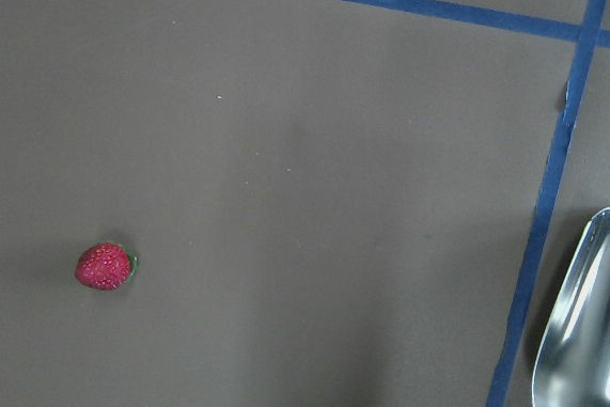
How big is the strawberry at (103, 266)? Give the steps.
Actual size ≈ 3.2 cm
Opposite edges: (84, 253), (125, 281)
Size in pixels = sqrt((125 - 84)^2 + (281 - 253)^2) = 50 px
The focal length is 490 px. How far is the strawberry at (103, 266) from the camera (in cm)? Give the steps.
Depth = focal length * actual size / size in pixels = 490 * 3.2 / 50 = 31.4 cm
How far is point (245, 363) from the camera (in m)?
0.326
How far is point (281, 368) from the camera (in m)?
0.322
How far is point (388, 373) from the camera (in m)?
0.311
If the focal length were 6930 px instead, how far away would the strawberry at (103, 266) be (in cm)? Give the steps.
Depth = focal length * actual size / size in pixels = 6930 * 3.2 / 50 = 443.5 cm
